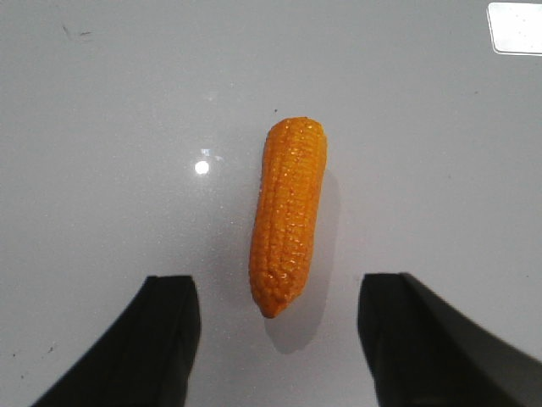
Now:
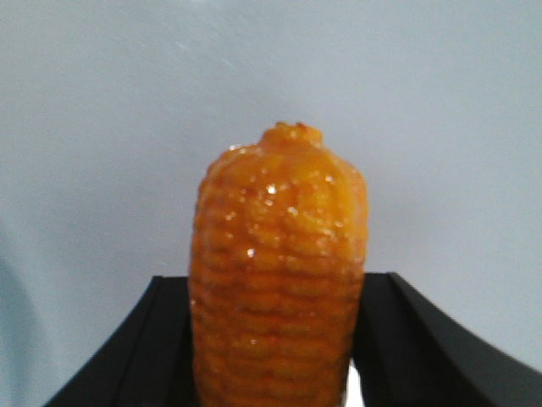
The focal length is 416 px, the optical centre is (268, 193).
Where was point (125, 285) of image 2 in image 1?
[157, 169]
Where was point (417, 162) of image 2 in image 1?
[304, 102]
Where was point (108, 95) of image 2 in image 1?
[150, 90]
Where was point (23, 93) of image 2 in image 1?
[108, 93]
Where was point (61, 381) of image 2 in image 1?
[121, 219]
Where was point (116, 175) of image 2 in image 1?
[153, 122]
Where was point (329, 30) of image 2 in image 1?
[255, 55]
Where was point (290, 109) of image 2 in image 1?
[239, 87]
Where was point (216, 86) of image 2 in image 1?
[202, 81]
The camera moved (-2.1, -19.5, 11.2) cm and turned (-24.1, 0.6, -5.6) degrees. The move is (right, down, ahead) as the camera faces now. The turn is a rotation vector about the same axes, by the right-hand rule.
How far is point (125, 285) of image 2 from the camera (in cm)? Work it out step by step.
Same point in image 1: (157, 169)
Lens distortion: small
Without the rotation = (157, 169) rotated by (24.1, -0.6, 5.6) degrees = (150, -36)
Disparity in y = -36 - 285 = -321 px
Pixels from centre = -36 - 193 = -229 px
Depth = (focal length * move down - pixels from centre * move ahead) / disparity = (416 * (-19.5) - (-229) * 11.2) / (-321) = (-8112 - (-2564.8)) / (-321) = -5547.2 / (-321) = 17.3 cm
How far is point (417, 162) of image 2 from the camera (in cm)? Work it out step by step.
Same point in image 1: (304, 102)
Lens distortion: small
Without the rotation = (304, 102) rotated by (24.1, -0.6, 5.6) degrees = (327, -108)
Disparity in y = -108 - 162 = -270 px
Pixels from centre = -108 - 193 = -301 px
Depth = (focal length * move down - pixels from centre * move ahead) / disparity = (416 * (-19.5) - (-301) * 11.2) / (-270) = (-8112 - (-3371.2)) / (-270) = -4740.8 / (-270) = 17.6 cm
